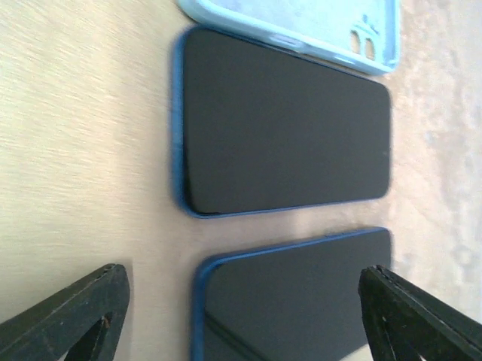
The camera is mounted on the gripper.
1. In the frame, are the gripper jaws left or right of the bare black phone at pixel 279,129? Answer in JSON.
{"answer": "left"}
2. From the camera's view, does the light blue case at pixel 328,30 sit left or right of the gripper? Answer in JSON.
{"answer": "right"}
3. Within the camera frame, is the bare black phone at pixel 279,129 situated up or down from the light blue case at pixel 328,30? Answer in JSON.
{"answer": "down"}
